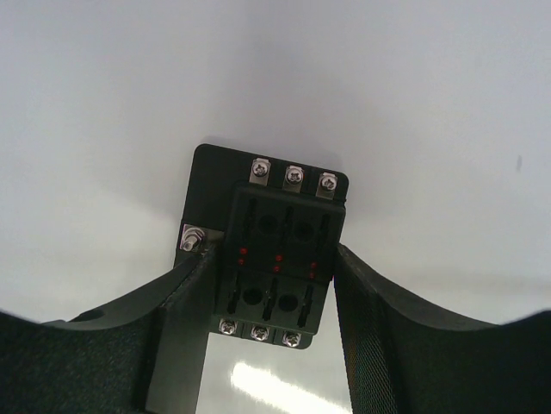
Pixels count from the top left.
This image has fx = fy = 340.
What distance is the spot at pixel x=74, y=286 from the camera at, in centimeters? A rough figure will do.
approx. 16 cm
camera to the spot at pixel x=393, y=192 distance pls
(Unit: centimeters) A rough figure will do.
approx. 16 cm
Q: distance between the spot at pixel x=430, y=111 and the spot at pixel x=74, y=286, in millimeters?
approx. 187 mm
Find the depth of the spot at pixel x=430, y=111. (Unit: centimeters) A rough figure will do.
approx. 15 cm
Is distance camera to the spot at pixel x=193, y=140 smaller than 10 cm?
no
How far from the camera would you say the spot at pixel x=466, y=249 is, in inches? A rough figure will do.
approx. 6 in
